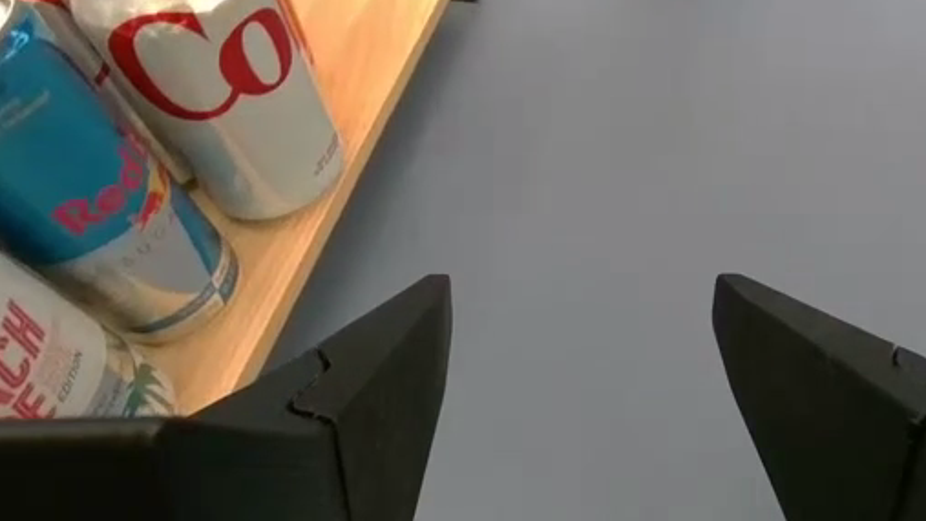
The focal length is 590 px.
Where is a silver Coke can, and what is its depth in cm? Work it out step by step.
Pixel: (212, 64)
Endpoints: (127, 90), (294, 21)
Apparent size = √((294 − 127)² + (90 − 21)²) = 181 px
Physical size ≈ 6.3 cm
Depth = focal length × physical size / apparent size = 590 × 6.3 / 181 = 20.5 cm
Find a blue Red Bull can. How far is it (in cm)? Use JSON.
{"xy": [64, 154], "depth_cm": 16.6}
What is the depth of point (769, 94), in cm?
36.7
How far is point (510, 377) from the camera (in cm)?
26.6
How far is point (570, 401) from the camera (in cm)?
25.8
